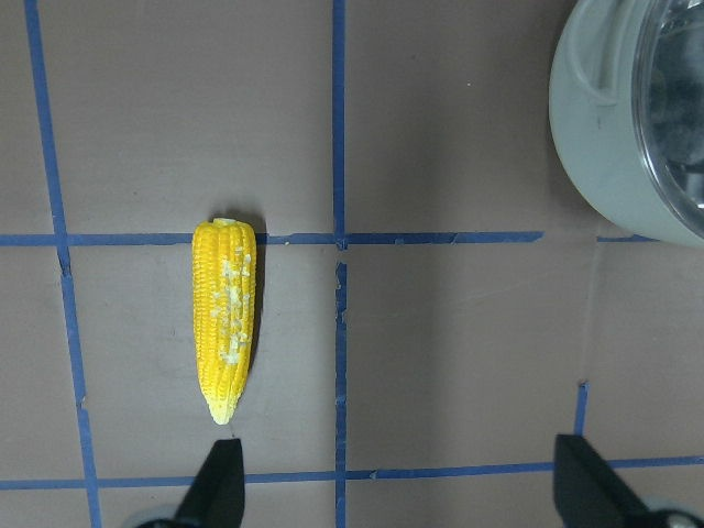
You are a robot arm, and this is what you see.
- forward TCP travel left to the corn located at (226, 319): 0.255 m
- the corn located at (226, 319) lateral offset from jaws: 0.120 m to the left
